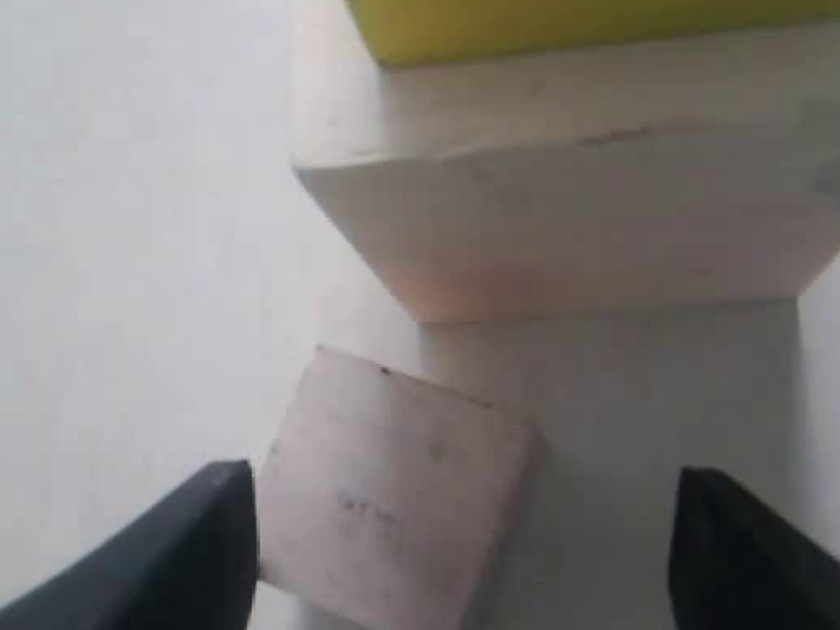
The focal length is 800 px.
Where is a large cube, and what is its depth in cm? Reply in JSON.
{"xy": [704, 168], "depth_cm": 10.1}
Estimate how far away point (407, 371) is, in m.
0.171
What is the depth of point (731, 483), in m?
0.111
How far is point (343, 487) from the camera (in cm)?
12.7
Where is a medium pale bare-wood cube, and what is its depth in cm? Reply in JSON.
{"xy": [390, 481], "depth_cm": 12.6}
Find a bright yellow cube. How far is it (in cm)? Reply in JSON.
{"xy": [423, 10], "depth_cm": 8.9}
